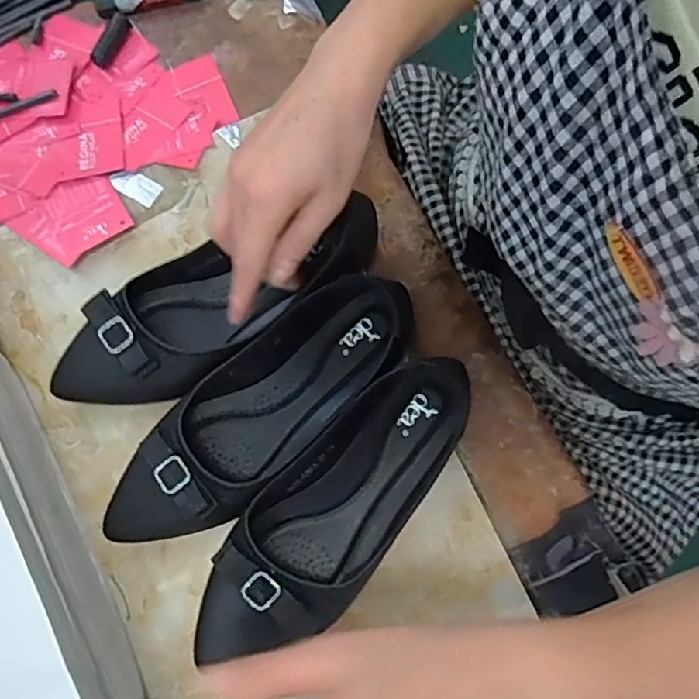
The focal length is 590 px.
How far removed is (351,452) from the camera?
41.2 cm

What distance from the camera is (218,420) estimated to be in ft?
1.385

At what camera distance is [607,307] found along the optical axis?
0.313 meters

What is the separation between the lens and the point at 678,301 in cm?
24.7

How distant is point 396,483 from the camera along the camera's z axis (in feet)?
1.350

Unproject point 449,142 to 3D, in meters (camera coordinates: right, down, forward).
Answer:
(0.089, -0.182, 0.523)

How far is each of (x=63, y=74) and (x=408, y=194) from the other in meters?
0.301

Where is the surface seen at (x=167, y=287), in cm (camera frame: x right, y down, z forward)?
(-13.5, -4.5, 43.7)

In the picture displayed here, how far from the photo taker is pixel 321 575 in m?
0.400

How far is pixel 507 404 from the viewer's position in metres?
0.442

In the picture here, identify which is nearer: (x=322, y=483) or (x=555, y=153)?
(x=555, y=153)

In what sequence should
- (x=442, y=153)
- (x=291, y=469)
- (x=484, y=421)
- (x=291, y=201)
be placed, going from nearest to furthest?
(x=291, y=201) → (x=291, y=469) → (x=484, y=421) → (x=442, y=153)

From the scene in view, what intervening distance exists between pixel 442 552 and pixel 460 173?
0.970ft

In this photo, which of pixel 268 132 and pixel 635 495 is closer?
pixel 268 132

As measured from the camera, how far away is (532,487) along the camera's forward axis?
43.0 centimetres

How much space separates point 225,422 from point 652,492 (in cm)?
37.3

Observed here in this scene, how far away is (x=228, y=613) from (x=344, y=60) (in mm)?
336

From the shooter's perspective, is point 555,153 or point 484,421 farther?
point 484,421

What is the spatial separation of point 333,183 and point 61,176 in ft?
0.838

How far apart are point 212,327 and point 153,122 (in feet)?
0.603

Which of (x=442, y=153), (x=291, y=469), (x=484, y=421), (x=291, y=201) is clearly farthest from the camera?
(x=442, y=153)

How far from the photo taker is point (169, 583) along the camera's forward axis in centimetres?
41.1

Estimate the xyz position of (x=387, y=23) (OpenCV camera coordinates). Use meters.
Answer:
(0.022, -0.186, 0.339)
